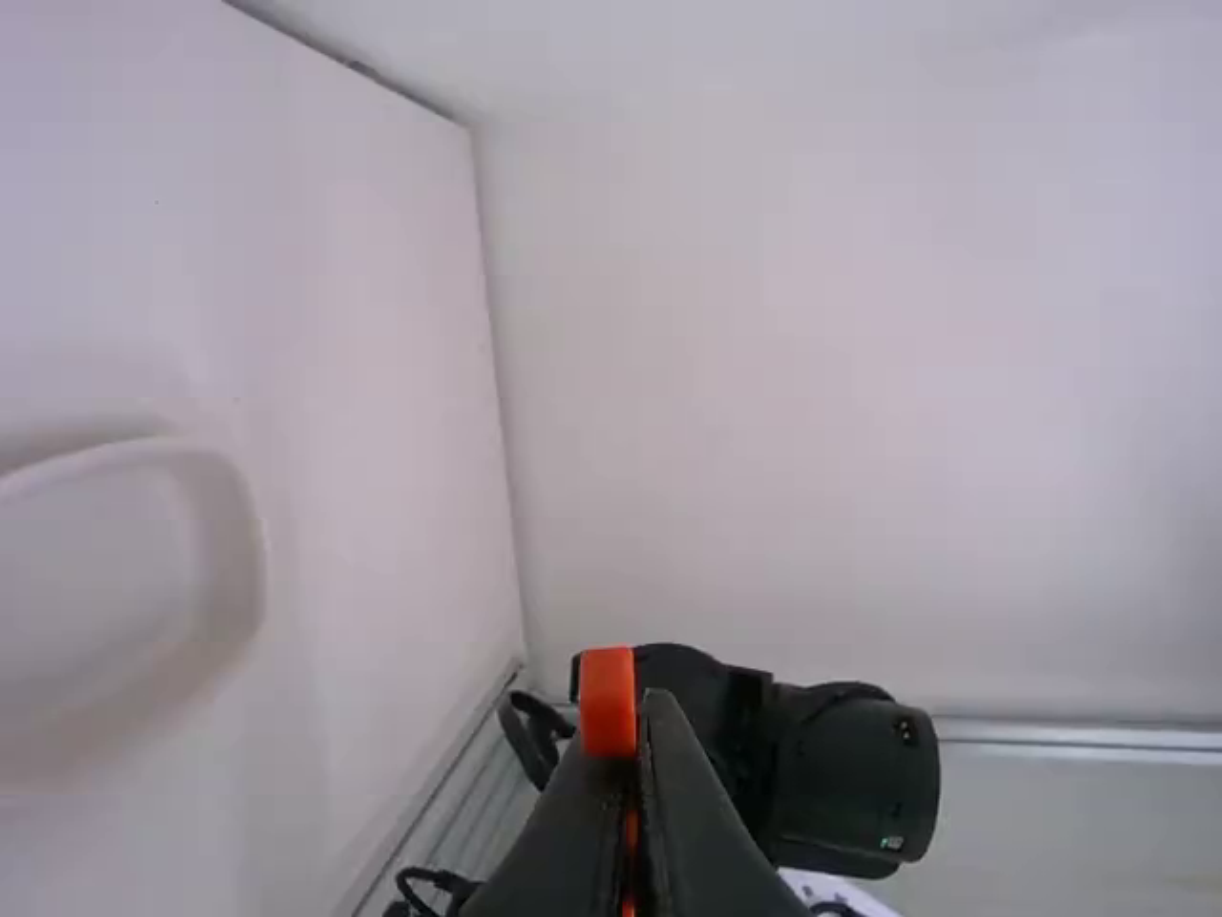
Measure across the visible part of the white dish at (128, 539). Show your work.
Actual size ≈ 14.8 cm
Edges: (131, 442), (131, 738)
Apparent size = 738 - 442 = 296 px
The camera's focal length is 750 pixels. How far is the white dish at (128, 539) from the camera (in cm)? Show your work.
Distance = focal length * actual size / apparent size = 750 * 14.8 / 296 = 37.5 cm
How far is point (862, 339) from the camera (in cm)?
88.8
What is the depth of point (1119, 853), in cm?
86.5
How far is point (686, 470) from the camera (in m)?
0.960
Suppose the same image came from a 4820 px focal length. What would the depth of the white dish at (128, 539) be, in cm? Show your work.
Distance = focal length * actual size / apparent size = 4820 * 14.8 / 296 = 241.0 cm
